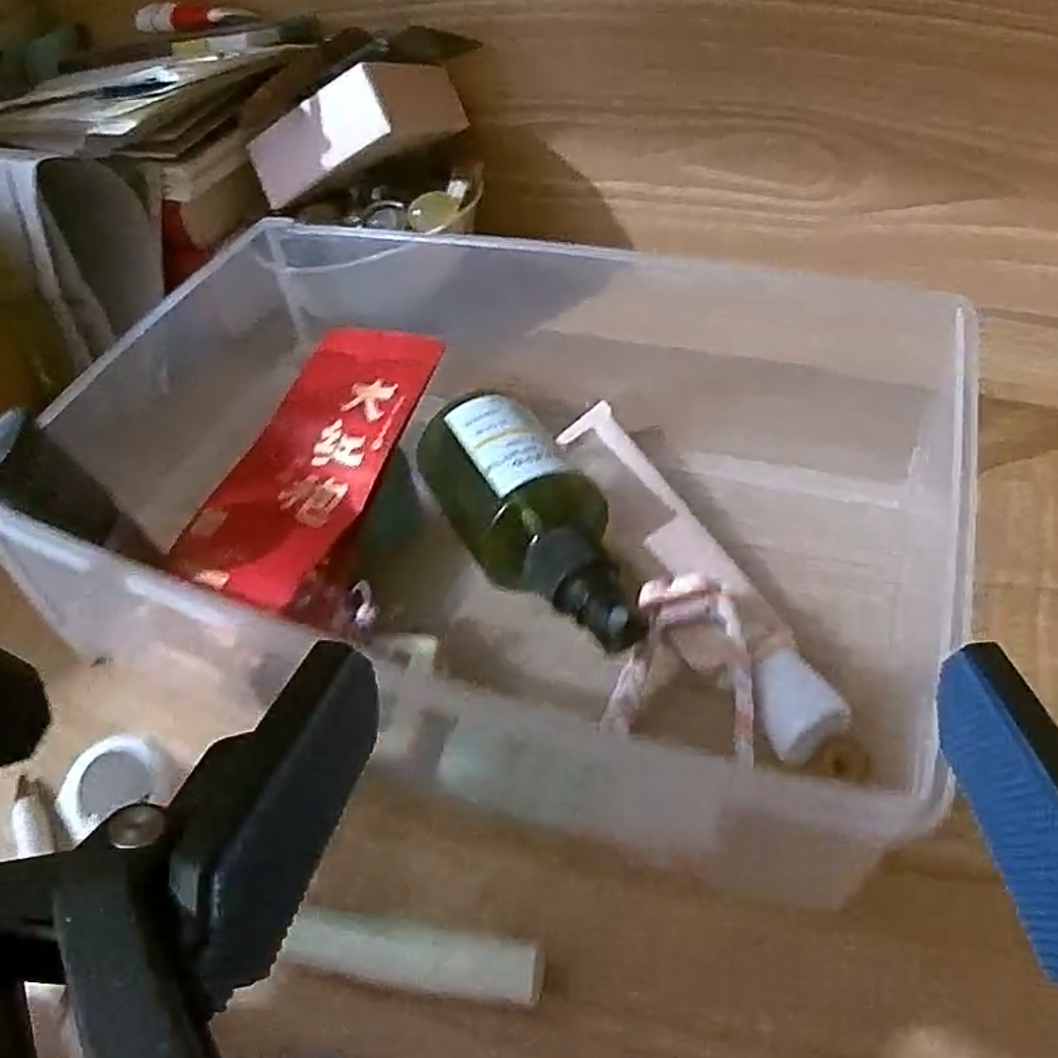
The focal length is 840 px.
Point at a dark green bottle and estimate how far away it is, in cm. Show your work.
Position in the image: (517, 501)
Edges: (485, 577), (592, 483)
Span in pixels = √((592 − 485)² + (577 − 483)²) = 142 px
True span ≈ 4.0 cm
Distance from the camera = focal length × true span ÷ span in pixels = 840 × 4.0 ÷ 142 = 23.7 cm
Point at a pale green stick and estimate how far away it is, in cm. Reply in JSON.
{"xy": [409, 955], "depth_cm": 15.6}
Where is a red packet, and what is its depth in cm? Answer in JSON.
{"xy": [315, 475], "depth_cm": 25.0}
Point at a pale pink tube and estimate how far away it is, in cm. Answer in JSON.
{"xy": [669, 516], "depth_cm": 25.4}
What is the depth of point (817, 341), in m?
0.255
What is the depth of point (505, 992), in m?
0.153
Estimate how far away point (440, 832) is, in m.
0.194
